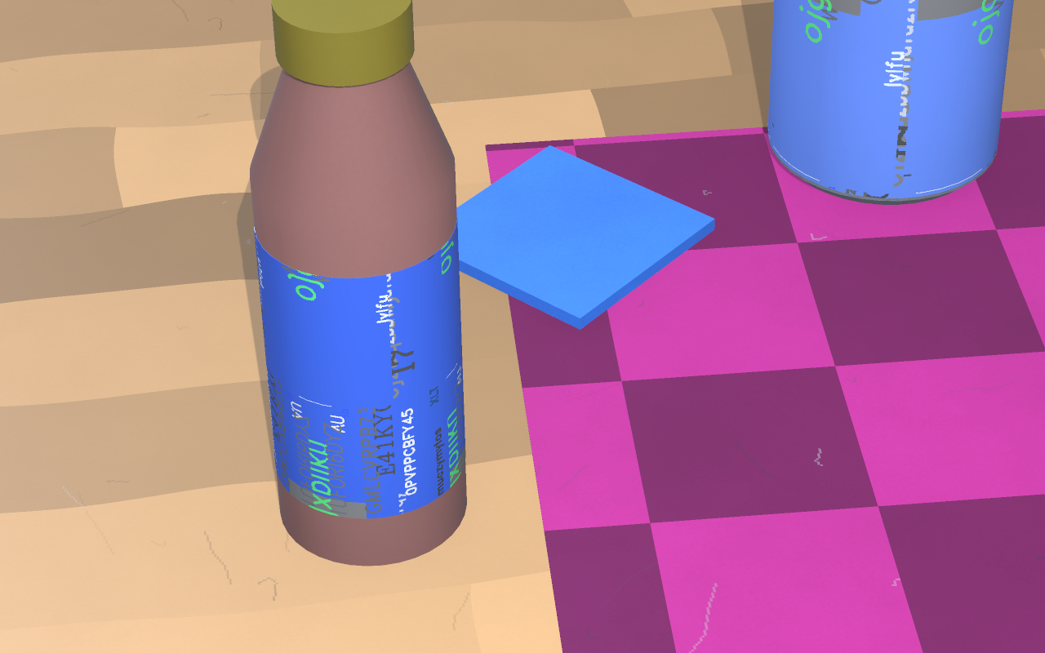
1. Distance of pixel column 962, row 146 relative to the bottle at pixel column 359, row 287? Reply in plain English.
Straight-line distance, the bottle at pixel column 359, row 287 to pixel column 962, row 146: 22.6cm.
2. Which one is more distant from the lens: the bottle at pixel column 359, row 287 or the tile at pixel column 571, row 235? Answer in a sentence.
Of the pair the bottle at pixel column 359, row 287 and the tile at pixel column 571, row 235, the one farther out is the tile.
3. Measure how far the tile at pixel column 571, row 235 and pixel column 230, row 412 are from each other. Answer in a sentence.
Taking depth into account, the tile at pixel column 571, row 235 and pixel column 230, row 412 are 11.3cm apart.
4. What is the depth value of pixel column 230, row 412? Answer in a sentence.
Pixel column 230, row 412 has a depth from the camera of 68.5cm.
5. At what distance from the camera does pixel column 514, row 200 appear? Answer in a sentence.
The depth of pixel column 514, row 200 is 75.3cm.
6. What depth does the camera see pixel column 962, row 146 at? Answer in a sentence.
Relative to the camera, pixel column 962, row 146 sits at a depth of 74.5cm.
